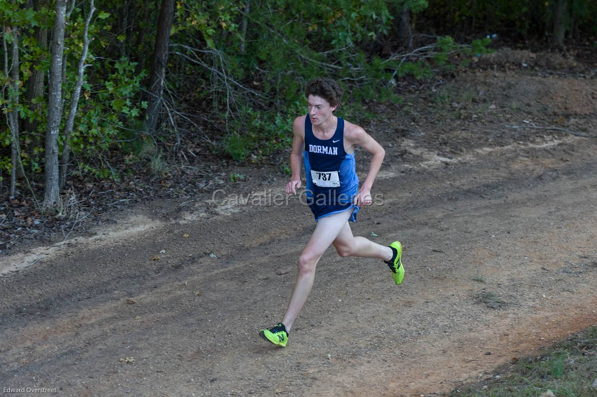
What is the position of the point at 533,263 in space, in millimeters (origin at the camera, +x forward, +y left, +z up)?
(11523, -2279, -628)

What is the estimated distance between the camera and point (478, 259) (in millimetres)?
11695

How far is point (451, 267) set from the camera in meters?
11.4

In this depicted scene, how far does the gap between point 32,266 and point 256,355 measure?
11.4ft

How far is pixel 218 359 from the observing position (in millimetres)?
8617

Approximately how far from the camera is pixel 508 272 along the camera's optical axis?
1113cm

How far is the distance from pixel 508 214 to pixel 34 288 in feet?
19.3

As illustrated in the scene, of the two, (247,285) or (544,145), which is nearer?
(247,285)

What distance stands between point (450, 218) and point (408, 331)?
15.1 ft

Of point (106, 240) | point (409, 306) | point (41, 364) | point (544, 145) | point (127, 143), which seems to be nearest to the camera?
point (41, 364)

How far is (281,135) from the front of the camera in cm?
1661

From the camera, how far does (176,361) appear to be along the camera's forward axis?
8.53 metres

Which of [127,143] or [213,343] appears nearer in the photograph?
[213,343]

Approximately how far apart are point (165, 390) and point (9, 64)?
7.14 metres

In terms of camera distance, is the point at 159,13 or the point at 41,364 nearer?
the point at 41,364

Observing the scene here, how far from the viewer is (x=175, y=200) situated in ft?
46.7

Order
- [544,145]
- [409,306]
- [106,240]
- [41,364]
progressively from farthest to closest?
1. [544,145]
2. [106,240]
3. [409,306]
4. [41,364]

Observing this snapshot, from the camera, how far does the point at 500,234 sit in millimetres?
12805

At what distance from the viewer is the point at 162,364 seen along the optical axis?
8461 millimetres

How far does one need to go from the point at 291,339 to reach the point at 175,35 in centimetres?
932

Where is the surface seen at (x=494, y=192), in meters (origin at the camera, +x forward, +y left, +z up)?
(15.27, -2.53, 0.08)

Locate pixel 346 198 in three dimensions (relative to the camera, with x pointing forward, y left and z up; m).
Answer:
(8.97, -0.37, 0.00)

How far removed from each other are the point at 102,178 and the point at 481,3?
18057 mm
